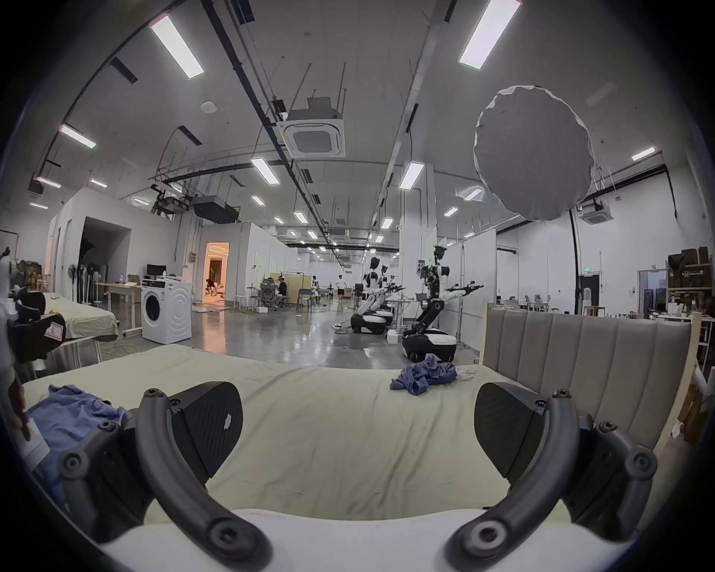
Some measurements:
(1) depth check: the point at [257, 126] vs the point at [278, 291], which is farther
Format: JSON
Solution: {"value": "point at [278, 291]"}
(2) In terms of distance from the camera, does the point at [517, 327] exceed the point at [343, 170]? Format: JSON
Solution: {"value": false}
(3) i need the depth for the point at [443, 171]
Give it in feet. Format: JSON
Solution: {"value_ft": 21.1}
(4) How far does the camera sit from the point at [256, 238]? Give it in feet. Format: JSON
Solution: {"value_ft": 23.8}
